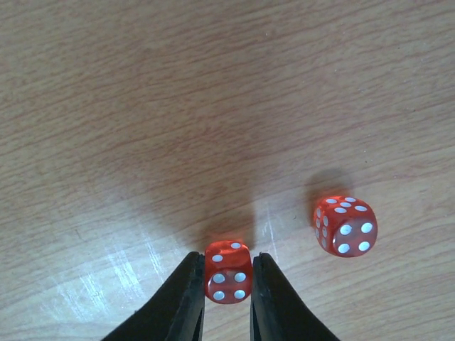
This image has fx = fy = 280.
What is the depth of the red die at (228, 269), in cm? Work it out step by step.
Real size ≈ 2.0 cm
Endpoints: (228, 241), (228, 303)
Apparent size = 303 - 241 = 62 px
Depth = focal length × real size / apparent size = 280 × 2.0 / 62 = 9.0 cm
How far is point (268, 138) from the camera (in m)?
0.093
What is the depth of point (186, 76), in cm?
8.4
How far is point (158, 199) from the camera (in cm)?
9.6
